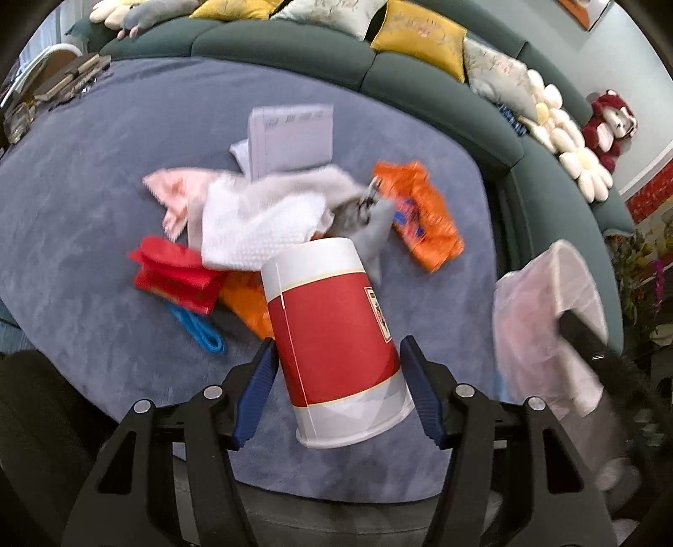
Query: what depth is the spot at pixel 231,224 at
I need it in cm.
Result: Estimated at 19.0 centimetres.
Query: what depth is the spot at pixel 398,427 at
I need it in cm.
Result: Estimated at 20.1 centimetres.
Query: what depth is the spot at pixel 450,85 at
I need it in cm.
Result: Estimated at 75.6 centimetres.
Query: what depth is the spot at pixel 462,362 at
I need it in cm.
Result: Estimated at 24.7 centimetres.
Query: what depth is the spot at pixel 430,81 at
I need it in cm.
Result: Estimated at 72.7 centimetres.
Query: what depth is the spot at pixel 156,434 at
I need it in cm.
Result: Estimated at 5.4 centimetres.
